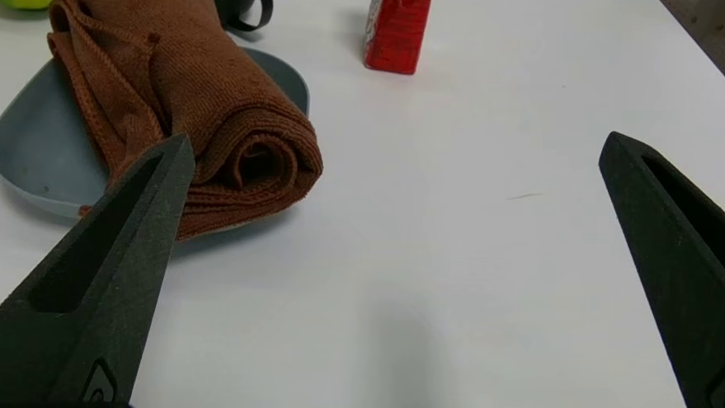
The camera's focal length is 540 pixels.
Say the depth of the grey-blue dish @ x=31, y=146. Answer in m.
0.244 metres

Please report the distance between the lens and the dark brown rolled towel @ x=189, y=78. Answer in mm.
188 millimetres

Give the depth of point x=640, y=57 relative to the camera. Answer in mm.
438 millimetres

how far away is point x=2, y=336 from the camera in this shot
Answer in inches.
2.6 inches

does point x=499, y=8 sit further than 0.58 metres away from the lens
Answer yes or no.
no

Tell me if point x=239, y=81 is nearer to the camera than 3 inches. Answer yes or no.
no

